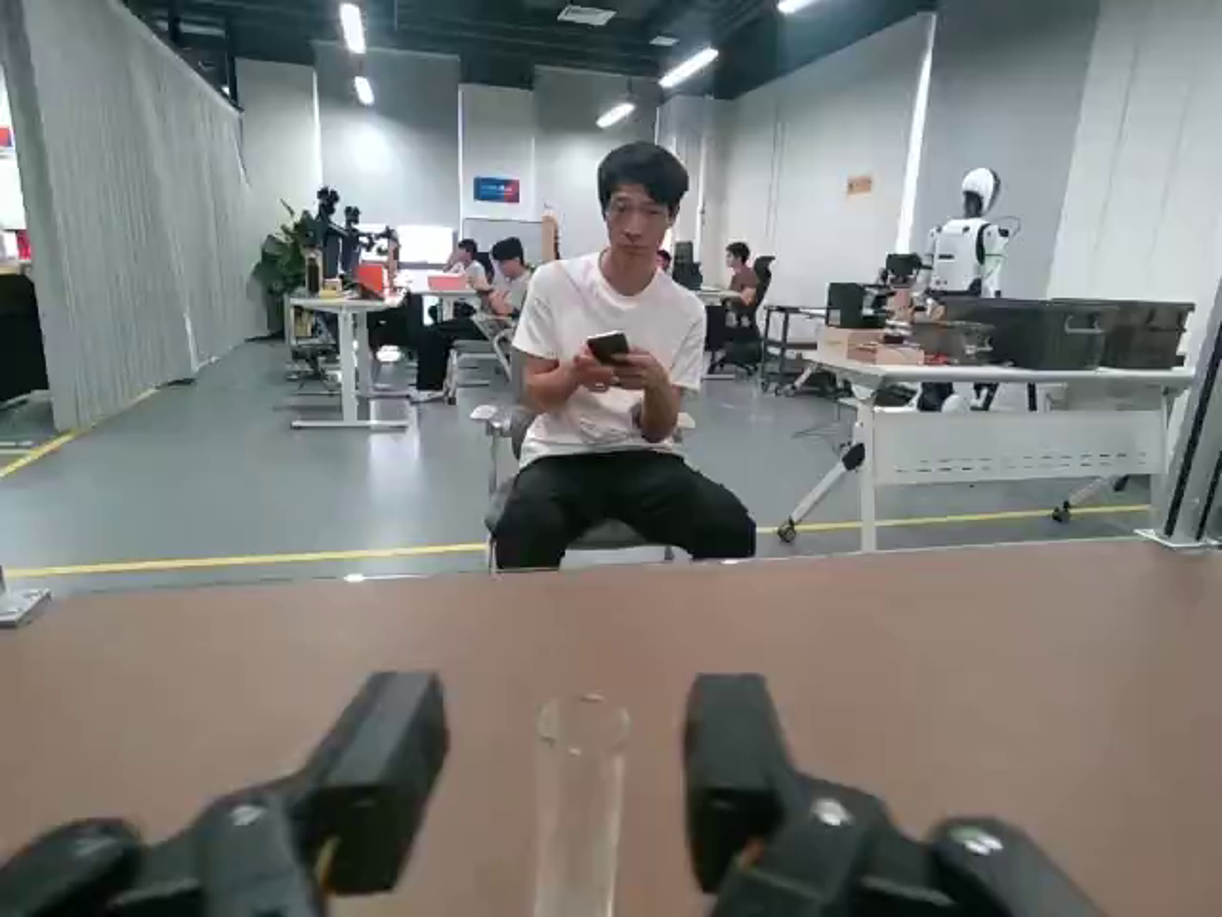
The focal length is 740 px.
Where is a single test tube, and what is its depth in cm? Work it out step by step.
Position in the image: (577, 784)
Edges: (537, 804), (623, 806)
Apparent size = sqrt((623 - 537)**2 + (806 - 804)**2) = 86 px
Physical size ~ 1.7 cm
Distance from the camera = focal length * physical size / apparent size = 740 * 1.7 / 86 = 14.6 cm
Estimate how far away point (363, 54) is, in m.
5.95
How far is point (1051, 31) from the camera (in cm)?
438.0
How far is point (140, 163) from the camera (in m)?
4.72
